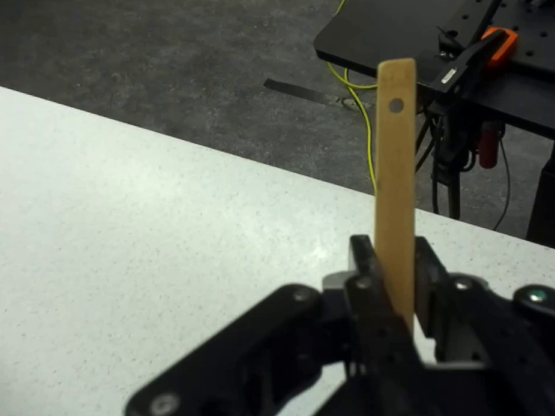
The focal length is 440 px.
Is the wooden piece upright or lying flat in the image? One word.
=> Upright
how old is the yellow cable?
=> can't tell from a photo
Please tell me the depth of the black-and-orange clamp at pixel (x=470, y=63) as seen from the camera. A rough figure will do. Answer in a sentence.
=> Its depth is about 363 mm.
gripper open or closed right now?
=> closed on the wooden stick
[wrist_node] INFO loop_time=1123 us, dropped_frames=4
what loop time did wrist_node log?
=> It logged a loop time of 1123 us.
